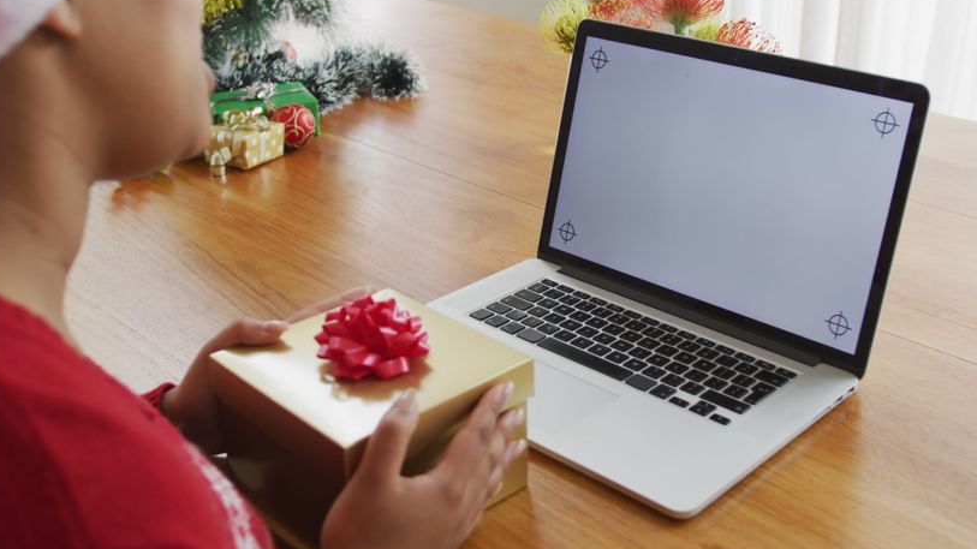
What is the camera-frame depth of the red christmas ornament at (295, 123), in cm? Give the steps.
Edge pixels: (282, 105), (303, 146)
Actual span parallel to the image plane ~ 5.5 cm
Apparent span = sqrt((303 - 282)**2 + (146 - 105)**2) = 46 px
Focal length ~ 1120 px
Distance = focal length * actual span / apparent span = 1120 * 5.5 / 46 = 133.9 cm
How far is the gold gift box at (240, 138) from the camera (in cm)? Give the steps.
Edge pixels: (205, 150), (285, 150)
Actual span parallel to the image plane ~ 9.2 cm
Apparent span = 285 - 205 = 80 px
Distance = focal length * actual span / apparent span = 1120 * 9.2 / 80 = 128.8 cm
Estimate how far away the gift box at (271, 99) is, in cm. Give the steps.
Edge pixels: (212, 96), (320, 111)
Actual span parallel to the image plane ~ 13.3 cm
Apparent span = sqrt((320 - 212)**2 + (111 - 96)**2) = 109 px
Distance = focal length * actual span / apparent span = 1120 * 13.3 / 109 = 136.7 cm
